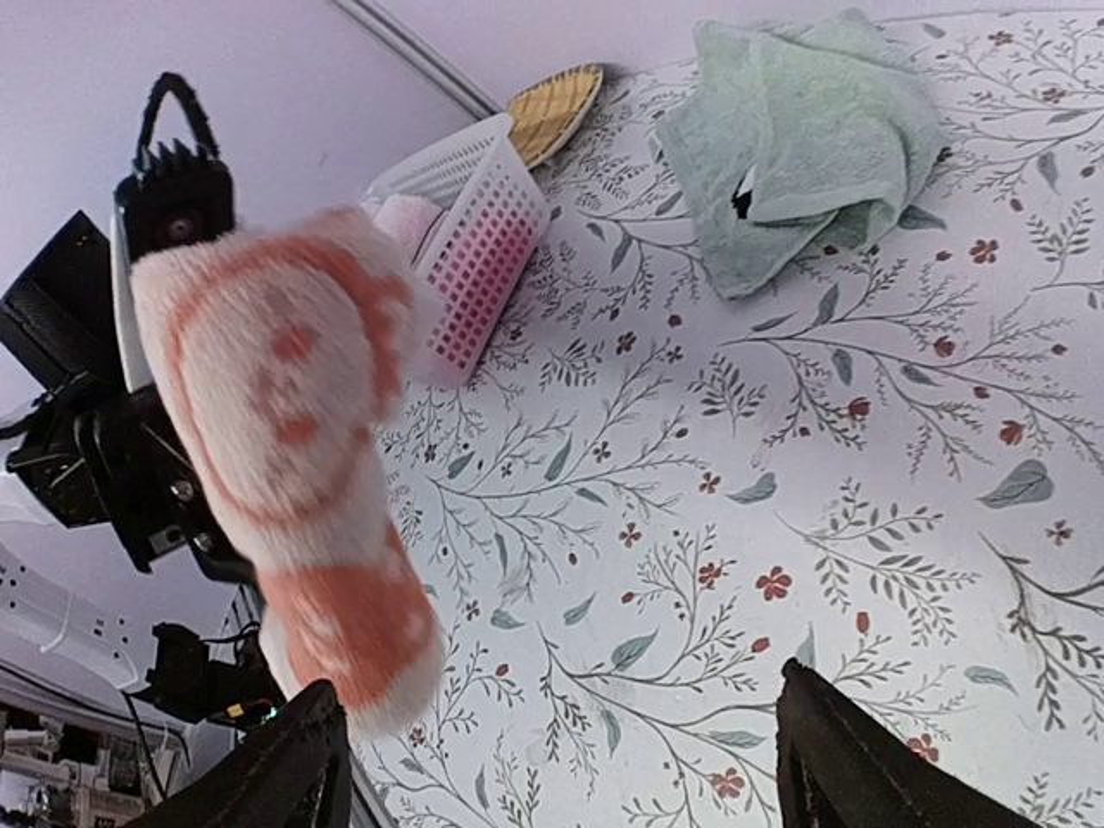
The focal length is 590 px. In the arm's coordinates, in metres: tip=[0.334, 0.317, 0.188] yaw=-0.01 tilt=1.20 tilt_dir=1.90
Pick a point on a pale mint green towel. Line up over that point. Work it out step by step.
Pale mint green towel: pixel (818, 107)
Where the gripper would land: (840, 721)
Error right in the image ~ 0.105 m, after correcting for the viewing angle (in raw pixels, the point is left of the landing spot)
Error up in the image ~ 0.311 m
Image right, in the arm's axes = (cos(yaw), sin(yaw)) = (cos(-0.01), sin(-0.01)) = (1.000, -0.010)
Image up, in the arm's axes = (-sin(yaw), cos(yaw)) = (0.010, 1.000)
Move = error right * image right + error up * image up = 0.105 * (1.000, -0.010) + 0.311 * (0.010, 1.000) = (0.108, 0.310) m
Goal = tip + move = (0.334, 0.317) + (0.108, 0.310) = (0.442, 0.627) m
Length of the move = sqrt(0.108**2 + 0.310**2) = 0.328 m
Lined up before the move (within 0.02 m)? 0.328 >= 0.02, so no
